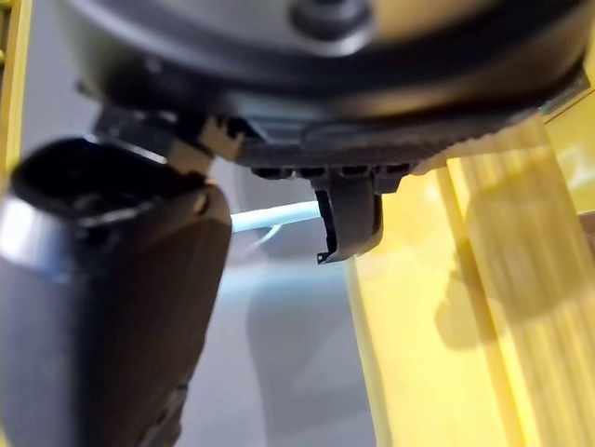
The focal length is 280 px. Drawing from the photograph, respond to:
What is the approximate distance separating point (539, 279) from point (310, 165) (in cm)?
8.6

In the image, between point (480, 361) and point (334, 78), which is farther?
point (480, 361)

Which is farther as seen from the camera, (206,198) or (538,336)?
(538,336)

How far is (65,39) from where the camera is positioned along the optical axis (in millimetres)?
50

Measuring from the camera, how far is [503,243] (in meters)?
0.096

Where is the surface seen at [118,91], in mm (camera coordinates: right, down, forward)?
(-36, -27, 54)

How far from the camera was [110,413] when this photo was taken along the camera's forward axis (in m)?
0.055

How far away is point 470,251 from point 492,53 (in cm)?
8.1

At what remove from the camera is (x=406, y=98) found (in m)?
0.051

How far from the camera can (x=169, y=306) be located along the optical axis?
59mm

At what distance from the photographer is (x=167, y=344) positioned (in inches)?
2.47

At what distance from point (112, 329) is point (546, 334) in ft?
0.396

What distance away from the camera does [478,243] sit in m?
0.098

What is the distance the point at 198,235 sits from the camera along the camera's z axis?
6.1cm

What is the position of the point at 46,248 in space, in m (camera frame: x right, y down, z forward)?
(-0.039, 0.003, 0.042)

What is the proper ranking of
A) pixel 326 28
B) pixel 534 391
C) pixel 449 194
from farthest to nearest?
pixel 449 194 > pixel 534 391 > pixel 326 28

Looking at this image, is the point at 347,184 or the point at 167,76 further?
the point at 347,184

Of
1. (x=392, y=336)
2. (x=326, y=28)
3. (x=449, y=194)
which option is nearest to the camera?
(x=326, y=28)

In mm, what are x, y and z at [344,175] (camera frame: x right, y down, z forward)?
(13, -18, 92)

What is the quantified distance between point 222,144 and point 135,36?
0.074ft

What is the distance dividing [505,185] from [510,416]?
3.10 inches

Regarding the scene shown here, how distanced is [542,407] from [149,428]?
4.54 inches

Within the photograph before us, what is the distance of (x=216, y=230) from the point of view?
66 mm
